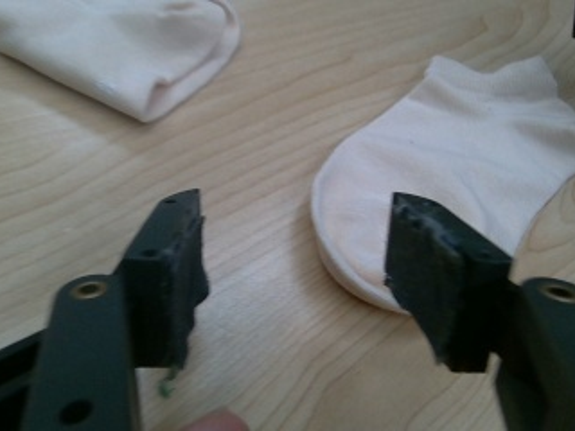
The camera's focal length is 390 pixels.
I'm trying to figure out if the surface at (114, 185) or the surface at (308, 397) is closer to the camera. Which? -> the surface at (308, 397)
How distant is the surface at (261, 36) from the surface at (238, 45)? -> ~1.8 centimetres
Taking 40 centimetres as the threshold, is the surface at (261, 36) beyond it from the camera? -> no
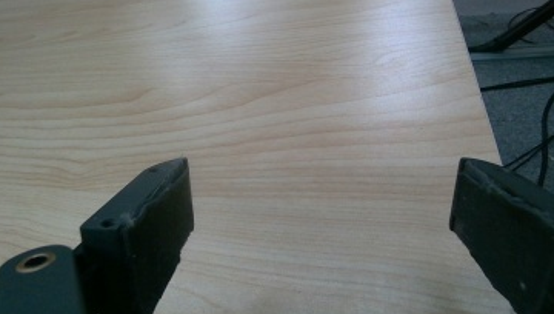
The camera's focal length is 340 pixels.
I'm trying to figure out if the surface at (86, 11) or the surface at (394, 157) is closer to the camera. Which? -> the surface at (394, 157)
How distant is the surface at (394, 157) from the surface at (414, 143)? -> ~1.3 centimetres
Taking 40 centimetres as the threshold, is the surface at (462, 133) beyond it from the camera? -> no
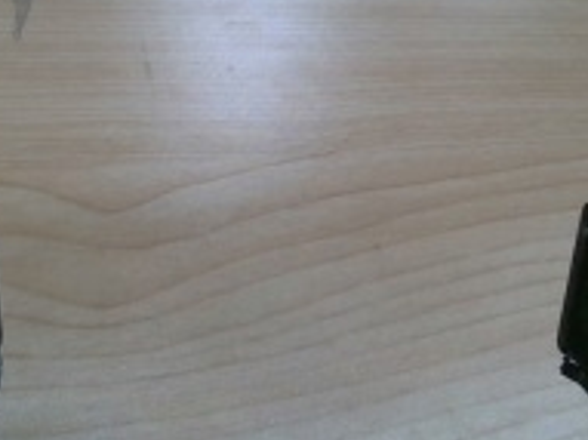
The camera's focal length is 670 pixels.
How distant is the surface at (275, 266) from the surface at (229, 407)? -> ~3.4 centimetres
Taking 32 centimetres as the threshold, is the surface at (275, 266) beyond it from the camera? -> no
